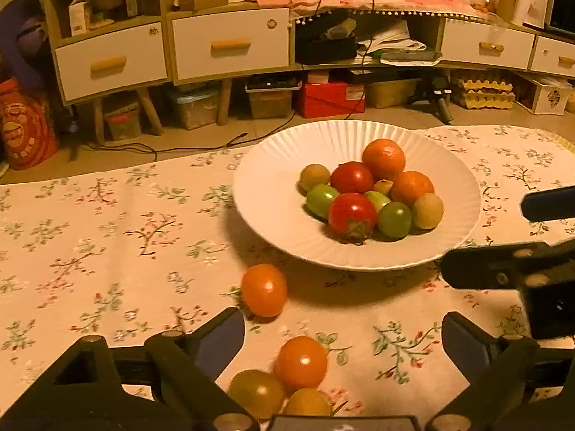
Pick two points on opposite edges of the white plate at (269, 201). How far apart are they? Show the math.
Physical span ≈ 20.3 cm
Edges: (233, 186), (481, 204)
Apparent span = √((481 − 233)² + (204 − 186)²) = 249 px
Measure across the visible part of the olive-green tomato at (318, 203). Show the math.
Physical span ≈ 2.7 cm
Edges: (313, 214), (327, 185)
Apparent span = √((327 − 313)² + (214 − 185)²) = 32 px
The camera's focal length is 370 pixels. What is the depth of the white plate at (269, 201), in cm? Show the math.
Depth = focal length × physical span / apparent span = 370 × 20.3 / 249 = 30.2 cm
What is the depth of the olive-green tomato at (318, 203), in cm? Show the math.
Depth = focal length × physical span / apparent span = 370 × 2.7 / 32 = 31.2 cm
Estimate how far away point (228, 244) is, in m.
0.293
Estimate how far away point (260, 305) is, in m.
0.238
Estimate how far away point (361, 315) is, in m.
0.253
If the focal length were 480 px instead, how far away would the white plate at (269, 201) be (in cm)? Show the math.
Depth = focal length × physical span / apparent span = 480 × 20.3 / 249 = 39.1 cm
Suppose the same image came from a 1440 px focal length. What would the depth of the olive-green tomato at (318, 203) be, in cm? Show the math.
Depth = focal length × physical span / apparent span = 1440 × 2.7 / 32 = 121.5 cm
